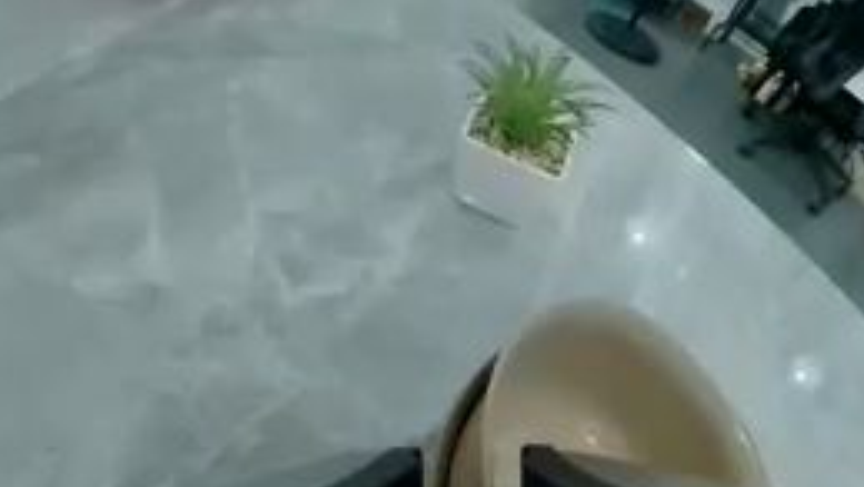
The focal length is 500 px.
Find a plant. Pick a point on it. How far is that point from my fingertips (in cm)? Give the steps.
Where the fingertips would meet: pixel (437, 442), depth ~ 10.7 cm
Plant: pixel (528, 108), depth ~ 22.5 cm
Forward = object depth - fingertip depth = 22.5 - 10.7 = 11.8 cm
Right of the fingertips ~ 3.4 cm
Down from the fingertips ~ -9.7 cm
Total distance = sqrt(forward**2 + right**2 + down**2) = sqrt(11.8**2 + 3.4**2 + (-9.7)**2) = 15.6 cm
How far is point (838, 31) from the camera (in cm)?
166.1
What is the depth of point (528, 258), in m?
0.254
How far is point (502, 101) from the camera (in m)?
0.230
